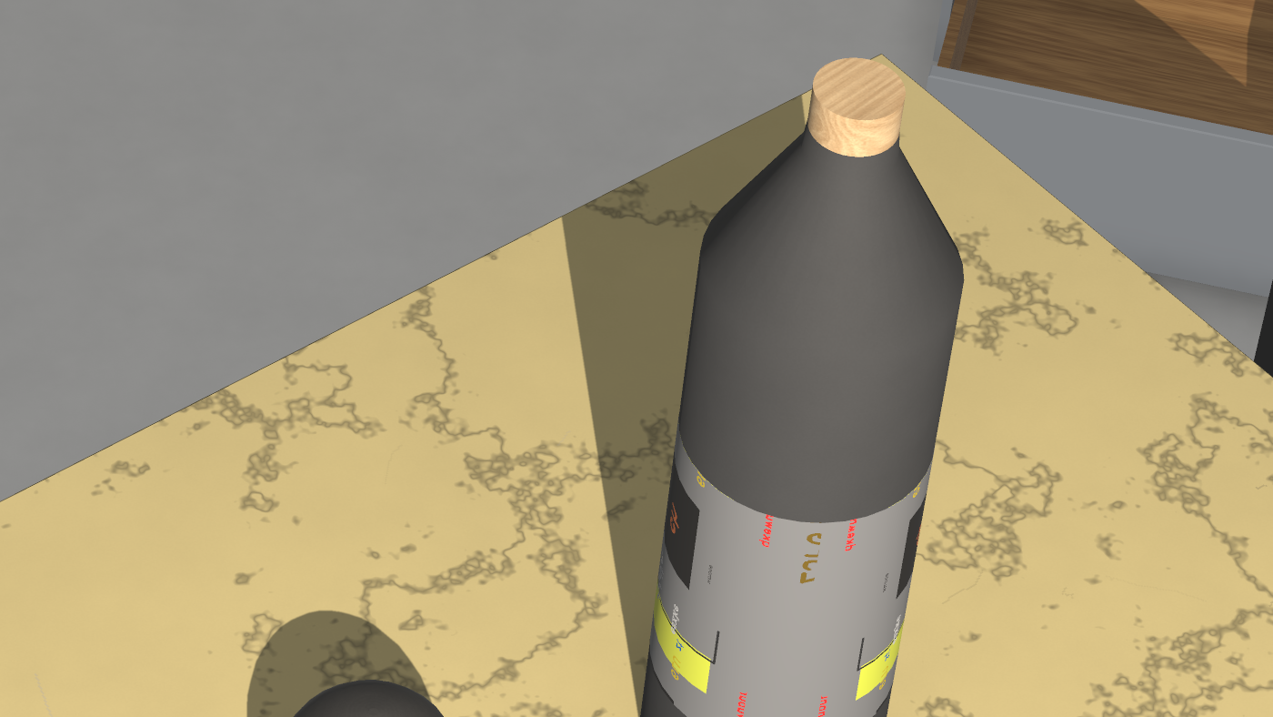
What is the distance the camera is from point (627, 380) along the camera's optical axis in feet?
6.757

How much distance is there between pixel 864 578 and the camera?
5.992ft

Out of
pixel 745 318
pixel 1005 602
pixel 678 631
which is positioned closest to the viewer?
pixel 745 318

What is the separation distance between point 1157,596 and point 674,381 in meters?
0.206

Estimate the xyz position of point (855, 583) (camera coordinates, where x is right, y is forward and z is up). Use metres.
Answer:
(0.075, 1.826, -0.077)

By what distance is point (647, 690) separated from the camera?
6.276 feet

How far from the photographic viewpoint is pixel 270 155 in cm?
350.0

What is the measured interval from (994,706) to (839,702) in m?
0.105

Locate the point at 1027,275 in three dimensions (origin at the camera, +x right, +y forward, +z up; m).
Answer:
(0.155, 2.121, 0.033)

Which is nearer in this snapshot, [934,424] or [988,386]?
[934,424]

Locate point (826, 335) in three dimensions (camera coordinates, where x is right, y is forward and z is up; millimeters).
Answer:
(62, 1742, 8)

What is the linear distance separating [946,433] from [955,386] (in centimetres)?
2.6

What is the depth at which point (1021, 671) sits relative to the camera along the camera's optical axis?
6.462 ft

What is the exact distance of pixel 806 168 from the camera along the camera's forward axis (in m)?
1.732

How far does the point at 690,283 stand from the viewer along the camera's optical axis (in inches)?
82.72

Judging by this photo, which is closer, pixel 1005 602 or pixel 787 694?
pixel 787 694

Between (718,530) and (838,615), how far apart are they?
5.4 cm

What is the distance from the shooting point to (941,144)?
217.2 centimetres

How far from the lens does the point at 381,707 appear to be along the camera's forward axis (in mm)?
1841

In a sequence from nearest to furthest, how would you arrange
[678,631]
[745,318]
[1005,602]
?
[745,318], [678,631], [1005,602]

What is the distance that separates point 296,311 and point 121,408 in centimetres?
14.2

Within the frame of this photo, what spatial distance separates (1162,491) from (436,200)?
1486 millimetres
